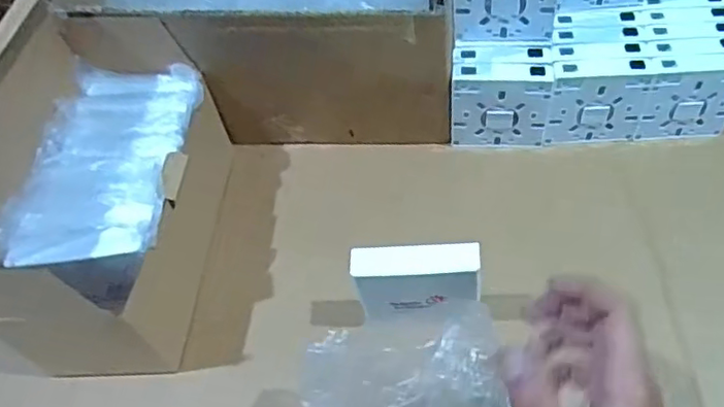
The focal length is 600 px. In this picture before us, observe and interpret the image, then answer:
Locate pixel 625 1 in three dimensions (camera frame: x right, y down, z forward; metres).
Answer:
(0.239, -0.185, 0.511)

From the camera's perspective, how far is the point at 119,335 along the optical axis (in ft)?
1.516

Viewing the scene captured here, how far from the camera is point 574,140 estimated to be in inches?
21.26

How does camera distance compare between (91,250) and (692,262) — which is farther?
(692,262)

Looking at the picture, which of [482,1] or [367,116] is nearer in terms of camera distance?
[482,1]

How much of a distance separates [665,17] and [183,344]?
48.9 cm

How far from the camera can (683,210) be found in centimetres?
51.4

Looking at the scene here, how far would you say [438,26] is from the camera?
450 mm

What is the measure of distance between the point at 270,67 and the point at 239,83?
33 mm

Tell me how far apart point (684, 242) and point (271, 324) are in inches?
14.53

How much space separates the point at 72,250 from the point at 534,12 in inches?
15.14

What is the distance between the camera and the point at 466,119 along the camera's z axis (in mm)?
525

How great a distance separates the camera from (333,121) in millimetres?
558

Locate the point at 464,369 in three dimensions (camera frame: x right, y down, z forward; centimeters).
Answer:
(6.0, 9.6, 34.4)

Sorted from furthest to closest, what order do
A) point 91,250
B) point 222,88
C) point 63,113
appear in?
point 222,88 → point 63,113 → point 91,250

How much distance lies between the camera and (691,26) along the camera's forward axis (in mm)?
495

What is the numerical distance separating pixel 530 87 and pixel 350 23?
158mm

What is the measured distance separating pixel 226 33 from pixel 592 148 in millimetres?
336

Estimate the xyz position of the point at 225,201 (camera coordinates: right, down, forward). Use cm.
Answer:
(-11.4, -0.2, 54.7)

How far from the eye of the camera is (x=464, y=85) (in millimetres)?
495

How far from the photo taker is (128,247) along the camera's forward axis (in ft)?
1.387

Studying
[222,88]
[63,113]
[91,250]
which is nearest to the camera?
[91,250]
